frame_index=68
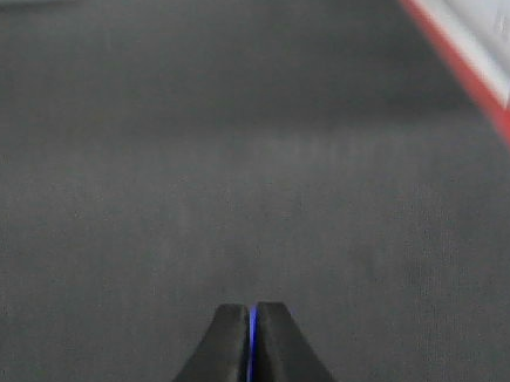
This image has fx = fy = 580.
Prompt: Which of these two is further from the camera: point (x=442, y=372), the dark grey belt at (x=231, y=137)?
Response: dark grey belt at (x=231, y=137)

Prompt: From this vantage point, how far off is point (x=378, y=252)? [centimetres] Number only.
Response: 47.9

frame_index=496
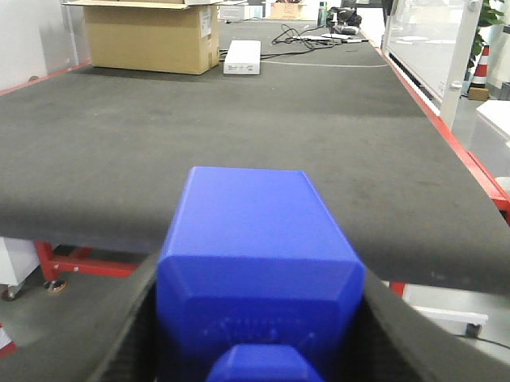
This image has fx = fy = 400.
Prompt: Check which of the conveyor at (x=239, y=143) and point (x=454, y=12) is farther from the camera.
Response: point (x=454, y=12)

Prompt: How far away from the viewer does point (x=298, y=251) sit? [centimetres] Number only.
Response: 9.4

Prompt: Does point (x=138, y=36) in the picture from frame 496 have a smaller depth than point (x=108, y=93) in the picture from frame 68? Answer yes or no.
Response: no

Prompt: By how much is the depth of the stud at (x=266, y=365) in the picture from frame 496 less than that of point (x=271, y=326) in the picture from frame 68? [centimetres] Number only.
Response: 3.3

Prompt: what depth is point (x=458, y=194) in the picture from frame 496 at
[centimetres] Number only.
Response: 70.4

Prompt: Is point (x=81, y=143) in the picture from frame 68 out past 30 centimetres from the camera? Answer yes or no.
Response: yes

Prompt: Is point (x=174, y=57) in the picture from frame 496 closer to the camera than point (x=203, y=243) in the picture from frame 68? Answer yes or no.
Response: no

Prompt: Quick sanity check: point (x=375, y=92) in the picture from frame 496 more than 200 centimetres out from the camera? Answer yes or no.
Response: no

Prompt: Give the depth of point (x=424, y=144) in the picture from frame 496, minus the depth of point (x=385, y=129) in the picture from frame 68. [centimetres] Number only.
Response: 28.5

